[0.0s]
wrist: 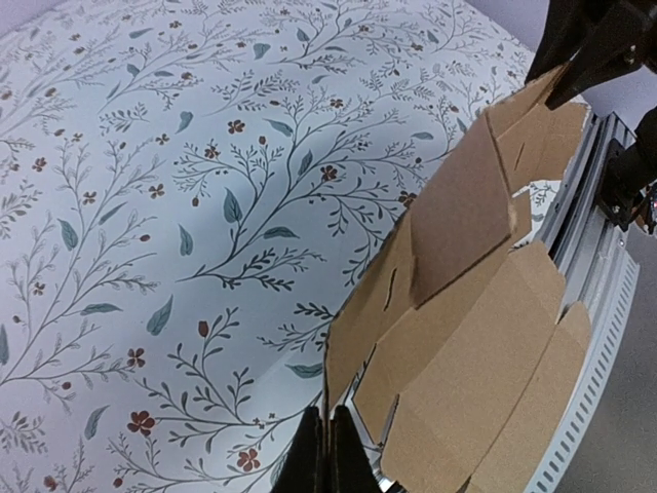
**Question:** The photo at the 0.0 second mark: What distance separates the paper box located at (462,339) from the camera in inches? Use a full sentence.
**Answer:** The z-distance from the camera to the paper box located at (462,339) is 9.8 inches.

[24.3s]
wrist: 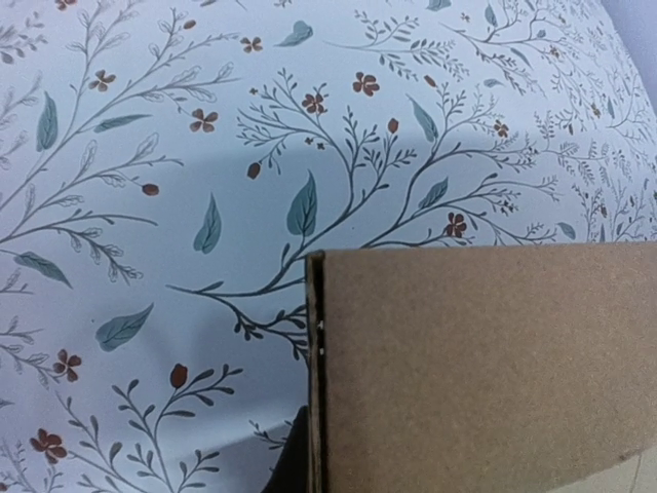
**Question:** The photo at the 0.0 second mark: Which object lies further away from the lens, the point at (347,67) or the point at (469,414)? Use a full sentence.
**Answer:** Checking the point at (347,67) against the point at (469,414), the farther from the camera turns out to be the point at (347,67).

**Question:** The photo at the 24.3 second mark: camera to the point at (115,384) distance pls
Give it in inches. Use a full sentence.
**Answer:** The depth at the point at (115,384) is 5.1 inches.

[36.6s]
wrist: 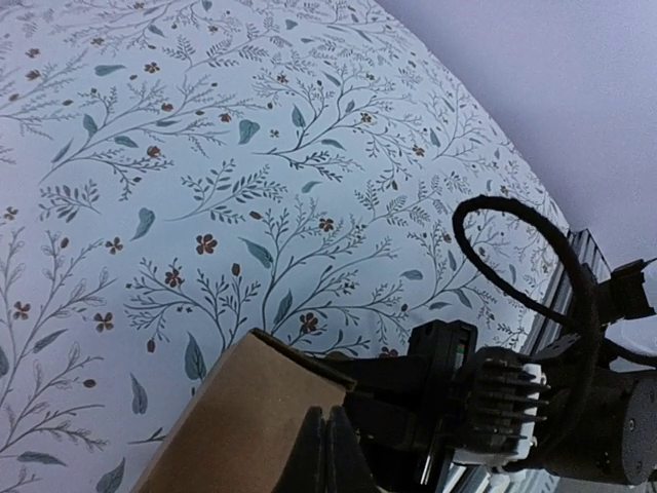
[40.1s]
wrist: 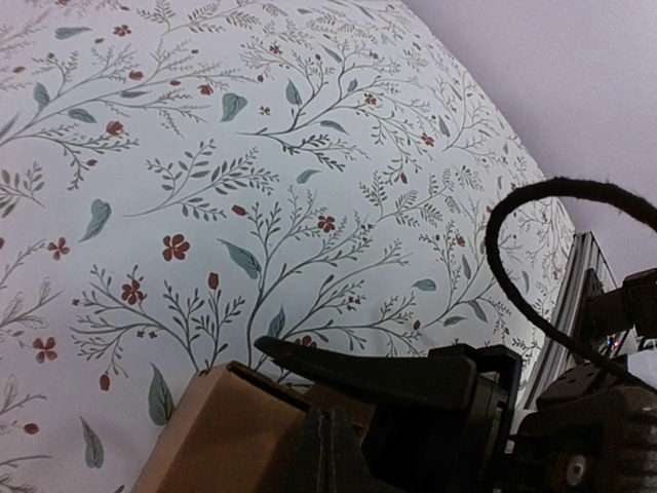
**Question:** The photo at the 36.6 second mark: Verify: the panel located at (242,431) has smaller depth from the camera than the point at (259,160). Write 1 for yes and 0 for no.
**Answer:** 1

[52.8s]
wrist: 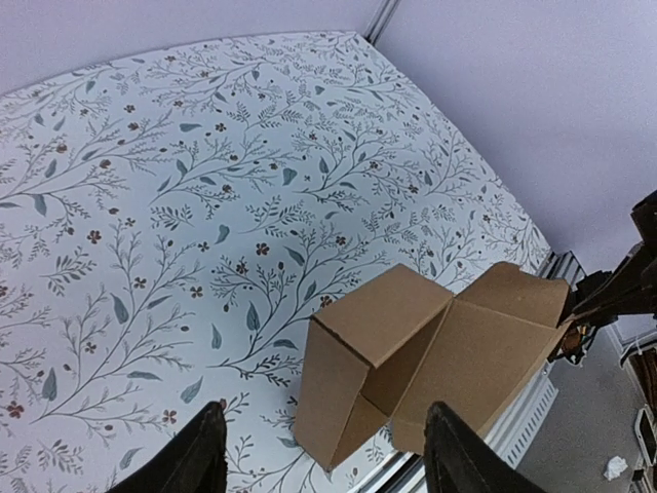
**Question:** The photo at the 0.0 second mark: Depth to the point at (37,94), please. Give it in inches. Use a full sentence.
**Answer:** Measured from the camera, the point at (37,94) is 11.0 inches away.

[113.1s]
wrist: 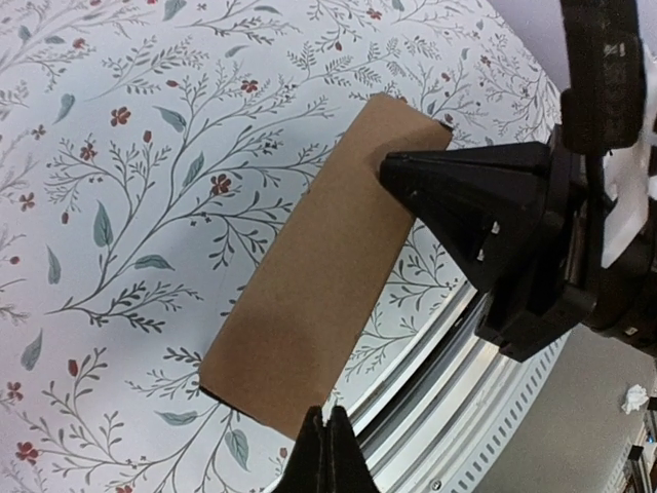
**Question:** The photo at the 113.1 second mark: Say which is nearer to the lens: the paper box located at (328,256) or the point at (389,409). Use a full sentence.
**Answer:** The paper box located at (328,256) and the point at (389,409) differ in depth, and the closer of them is the paper box located at (328,256).

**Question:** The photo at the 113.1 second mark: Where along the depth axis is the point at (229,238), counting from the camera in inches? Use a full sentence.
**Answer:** The camera sees the point at (229,238) at a depth of 9.2 inches.

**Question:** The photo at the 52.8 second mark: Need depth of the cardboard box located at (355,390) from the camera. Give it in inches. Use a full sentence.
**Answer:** From the lens, the cardboard box located at (355,390) is about 7.9 inches away.

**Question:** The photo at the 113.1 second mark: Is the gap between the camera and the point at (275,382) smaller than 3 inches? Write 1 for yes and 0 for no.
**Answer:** 0

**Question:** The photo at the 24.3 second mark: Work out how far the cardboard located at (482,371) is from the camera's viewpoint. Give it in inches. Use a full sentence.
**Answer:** The distance between the lens and the cardboard located at (482,371) is 2.1 inches.

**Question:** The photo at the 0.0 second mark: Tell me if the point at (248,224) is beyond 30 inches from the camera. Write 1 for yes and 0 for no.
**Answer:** 0

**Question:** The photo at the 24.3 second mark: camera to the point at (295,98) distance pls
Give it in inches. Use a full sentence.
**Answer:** The range from the camera to the point at (295,98) is 6.8 inches.

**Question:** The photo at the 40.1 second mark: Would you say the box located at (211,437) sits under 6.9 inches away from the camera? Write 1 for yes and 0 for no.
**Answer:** 1

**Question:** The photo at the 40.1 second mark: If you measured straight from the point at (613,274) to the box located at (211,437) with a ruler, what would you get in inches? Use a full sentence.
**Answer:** The distance from the point at (613,274) to the box located at (211,437) is 30.2 inches.

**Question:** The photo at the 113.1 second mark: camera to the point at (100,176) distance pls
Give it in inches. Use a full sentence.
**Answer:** The point at (100,176) lies at roughly 8.2 inches from the camera.

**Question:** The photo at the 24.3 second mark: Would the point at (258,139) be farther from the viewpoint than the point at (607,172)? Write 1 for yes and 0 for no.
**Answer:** 0

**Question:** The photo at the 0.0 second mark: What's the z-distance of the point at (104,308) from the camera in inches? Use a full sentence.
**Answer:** The estimated depth of the point at (104,308) from the camera is 8.6 inches.

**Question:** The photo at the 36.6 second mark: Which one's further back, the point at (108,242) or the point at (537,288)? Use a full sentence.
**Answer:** As for the point at (108,242) and the point at (537,288), the farther away is the point at (537,288).

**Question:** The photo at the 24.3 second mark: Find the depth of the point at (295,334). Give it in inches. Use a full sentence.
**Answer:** The distance from the camera to the point at (295,334) comes out to 6.2 inches.

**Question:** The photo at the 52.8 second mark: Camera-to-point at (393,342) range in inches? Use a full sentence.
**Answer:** Looking through the camera, the point at (393,342) is about 7.7 inches away.

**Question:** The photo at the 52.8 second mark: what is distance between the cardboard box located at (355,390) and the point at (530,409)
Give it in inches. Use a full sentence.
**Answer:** The segment joining the cardboard box located at (355,390) and the point at (530,409) has a length of 15.9 inches.

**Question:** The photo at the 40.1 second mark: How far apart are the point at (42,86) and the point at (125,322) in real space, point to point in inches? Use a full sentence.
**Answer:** In the real scene, the point at (42,86) and the point at (125,322) are separated by 7.1 inches, point to point.

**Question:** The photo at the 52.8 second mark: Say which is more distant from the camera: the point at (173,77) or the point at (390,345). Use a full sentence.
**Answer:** Measured from the camera, the farther of the point at (173,77) and the point at (390,345) is the point at (173,77).

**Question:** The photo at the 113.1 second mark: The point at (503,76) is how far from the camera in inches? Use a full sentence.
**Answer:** The distance from the camera to the point at (503,76) is 15.2 inches.

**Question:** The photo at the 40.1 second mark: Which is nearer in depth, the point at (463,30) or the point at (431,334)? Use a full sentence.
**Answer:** Between the point at (463,30) and the point at (431,334), the one more in the foreground is the point at (431,334).

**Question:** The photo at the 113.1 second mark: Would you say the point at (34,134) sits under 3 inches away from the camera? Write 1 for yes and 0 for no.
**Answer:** 0

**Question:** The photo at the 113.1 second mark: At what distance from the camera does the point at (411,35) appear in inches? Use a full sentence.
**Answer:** From where the picture was taken, the point at (411,35) is about 13.3 inches away.

